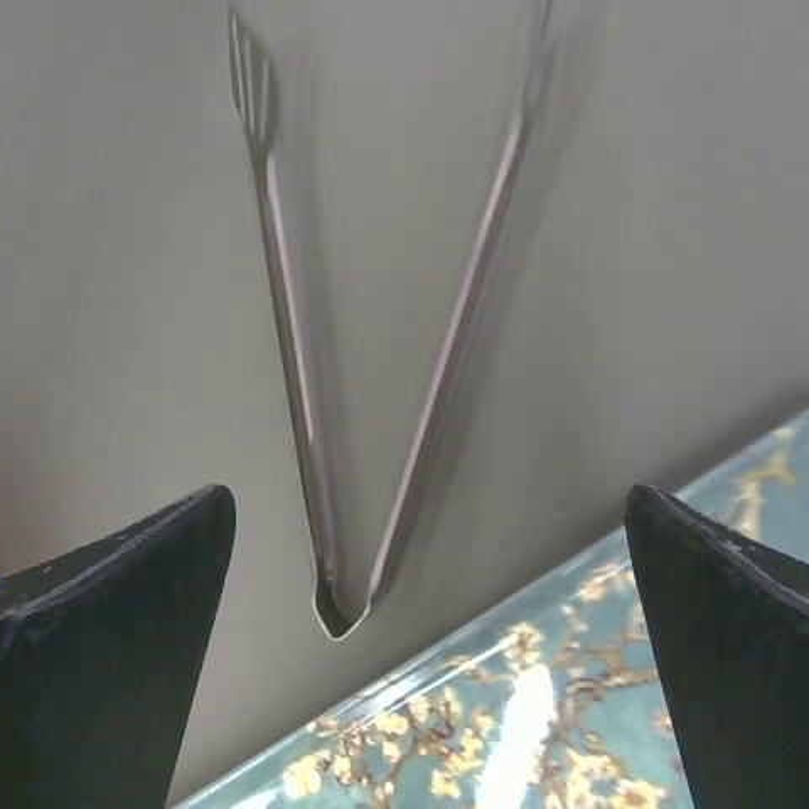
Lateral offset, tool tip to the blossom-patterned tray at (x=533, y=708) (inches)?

right: 1.4in

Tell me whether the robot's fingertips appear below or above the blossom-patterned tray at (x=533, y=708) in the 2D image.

above

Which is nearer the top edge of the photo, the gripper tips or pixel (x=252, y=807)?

the gripper tips

